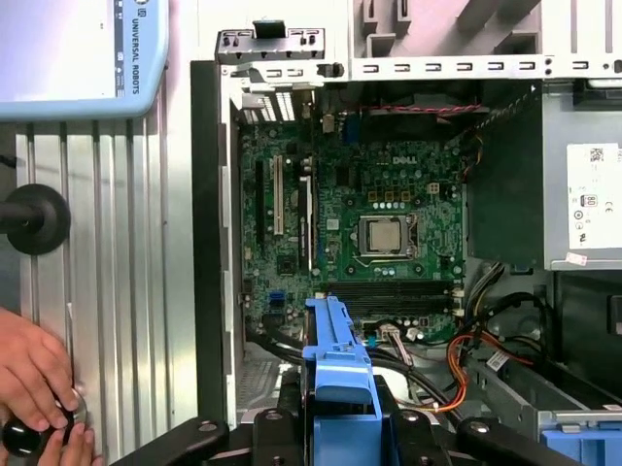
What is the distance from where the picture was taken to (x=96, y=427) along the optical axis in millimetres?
454

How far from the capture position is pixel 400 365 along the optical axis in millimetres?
364

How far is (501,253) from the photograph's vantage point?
1.156ft

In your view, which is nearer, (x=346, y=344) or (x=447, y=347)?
(x=346, y=344)

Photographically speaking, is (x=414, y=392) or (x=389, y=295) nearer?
(x=414, y=392)

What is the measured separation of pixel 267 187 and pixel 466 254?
23.6 centimetres

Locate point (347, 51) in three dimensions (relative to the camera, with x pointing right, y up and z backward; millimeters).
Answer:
(42, 214, -439)

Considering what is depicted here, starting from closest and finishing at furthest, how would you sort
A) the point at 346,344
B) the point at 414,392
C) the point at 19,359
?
the point at 346,344 < the point at 414,392 < the point at 19,359

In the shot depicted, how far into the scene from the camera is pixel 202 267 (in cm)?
27.3

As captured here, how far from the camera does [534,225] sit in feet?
0.975

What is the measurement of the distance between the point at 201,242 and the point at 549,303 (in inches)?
15.27

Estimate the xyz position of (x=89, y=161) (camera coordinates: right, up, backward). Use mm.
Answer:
(-260, 90, -448)

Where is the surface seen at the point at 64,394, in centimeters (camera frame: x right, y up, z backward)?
(-27.5, -17.5, -42.4)

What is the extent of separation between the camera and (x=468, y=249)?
1.408 feet

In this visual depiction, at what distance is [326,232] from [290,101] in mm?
145

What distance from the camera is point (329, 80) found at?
271 mm

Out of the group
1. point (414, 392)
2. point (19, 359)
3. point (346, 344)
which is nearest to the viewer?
point (346, 344)

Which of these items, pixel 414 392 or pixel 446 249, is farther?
pixel 446 249

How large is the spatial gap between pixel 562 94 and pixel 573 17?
24.3 cm

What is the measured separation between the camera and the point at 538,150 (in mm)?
288

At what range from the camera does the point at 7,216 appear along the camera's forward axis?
1.290 ft

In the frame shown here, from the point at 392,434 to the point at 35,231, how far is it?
0.476 meters

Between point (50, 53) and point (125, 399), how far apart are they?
0.400 metres
